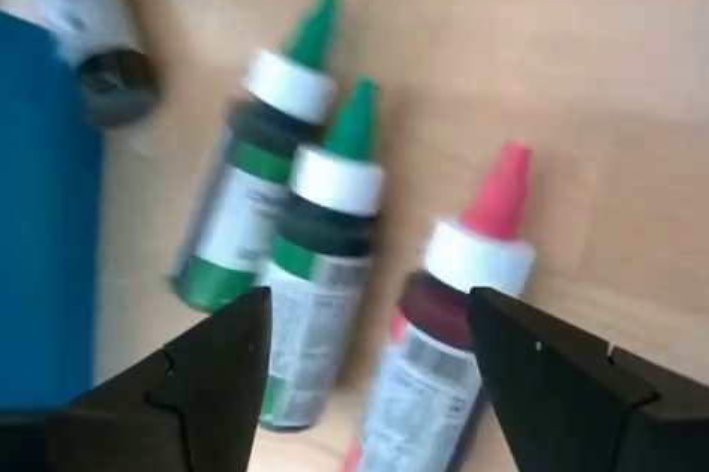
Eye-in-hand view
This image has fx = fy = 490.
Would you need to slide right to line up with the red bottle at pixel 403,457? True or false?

true

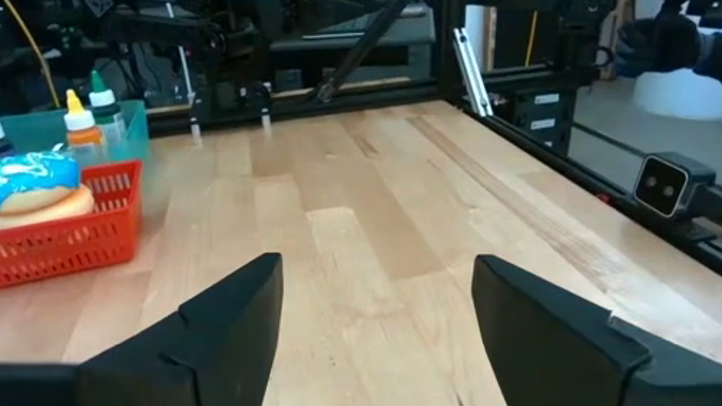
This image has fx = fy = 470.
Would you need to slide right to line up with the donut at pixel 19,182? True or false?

false

